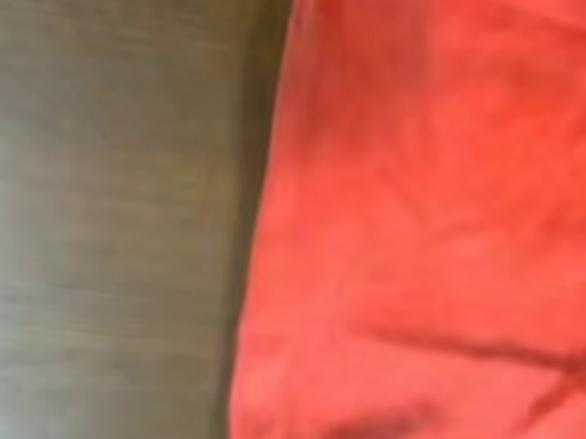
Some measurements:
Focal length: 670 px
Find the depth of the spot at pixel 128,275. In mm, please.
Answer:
That's 146 millimetres.
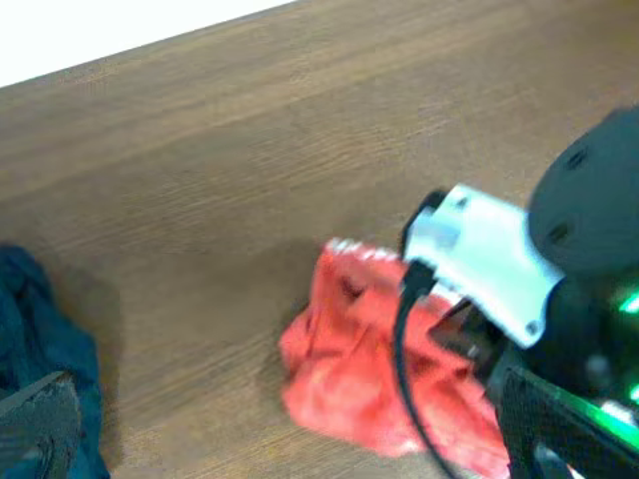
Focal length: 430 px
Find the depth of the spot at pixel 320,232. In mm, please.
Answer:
That's 462 millimetres.
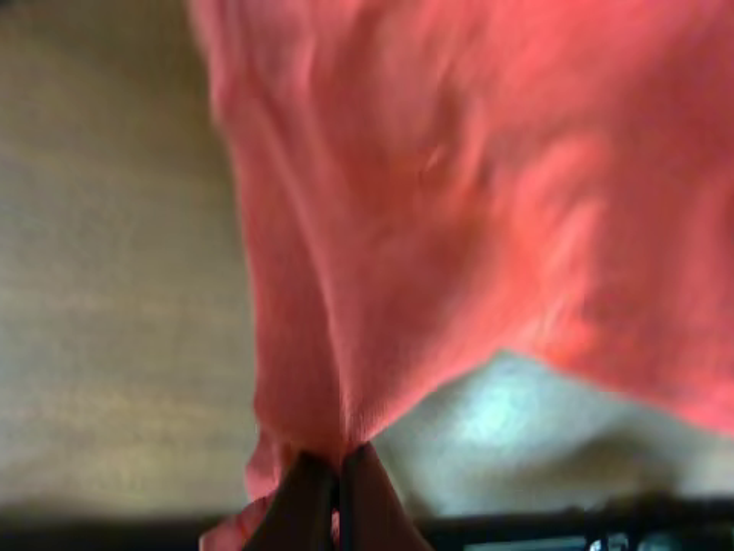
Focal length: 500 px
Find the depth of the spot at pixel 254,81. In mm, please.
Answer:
That's 252 millimetres.
